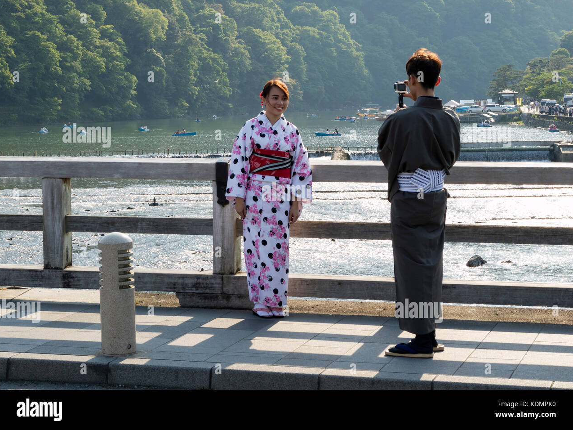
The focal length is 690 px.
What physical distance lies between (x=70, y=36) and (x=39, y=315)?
232 ft

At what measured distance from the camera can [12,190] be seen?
28.6 metres

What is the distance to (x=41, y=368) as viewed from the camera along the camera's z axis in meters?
3.75

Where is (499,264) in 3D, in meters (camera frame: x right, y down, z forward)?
(5.00, 1.16, 16.10)

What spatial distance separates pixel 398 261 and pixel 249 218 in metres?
1.27

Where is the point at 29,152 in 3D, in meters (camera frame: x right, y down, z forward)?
(-17.15, -4.19, 45.87)

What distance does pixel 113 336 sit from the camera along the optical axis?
150 inches

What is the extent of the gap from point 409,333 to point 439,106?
4.65 feet

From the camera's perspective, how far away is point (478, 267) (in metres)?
15.7

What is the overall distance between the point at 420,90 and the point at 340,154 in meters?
37.8

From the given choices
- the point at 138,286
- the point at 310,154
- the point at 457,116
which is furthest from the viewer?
the point at 310,154

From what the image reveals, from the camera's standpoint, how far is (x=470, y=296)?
4496mm

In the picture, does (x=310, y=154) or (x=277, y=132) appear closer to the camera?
(x=277, y=132)

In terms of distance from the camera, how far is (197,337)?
4230mm

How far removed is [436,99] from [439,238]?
0.77 metres

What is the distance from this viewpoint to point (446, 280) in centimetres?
462

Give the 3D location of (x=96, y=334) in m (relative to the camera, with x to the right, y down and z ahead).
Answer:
(-1.19, 0.75, 4.30)

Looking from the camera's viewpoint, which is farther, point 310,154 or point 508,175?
point 310,154

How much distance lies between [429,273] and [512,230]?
0.97 m

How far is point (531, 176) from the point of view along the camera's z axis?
4.38 metres

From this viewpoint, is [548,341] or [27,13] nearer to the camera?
[548,341]

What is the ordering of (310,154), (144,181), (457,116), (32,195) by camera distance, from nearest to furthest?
(457,116), (32,195), (144,181), (310,154)

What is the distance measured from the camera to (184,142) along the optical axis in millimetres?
56153
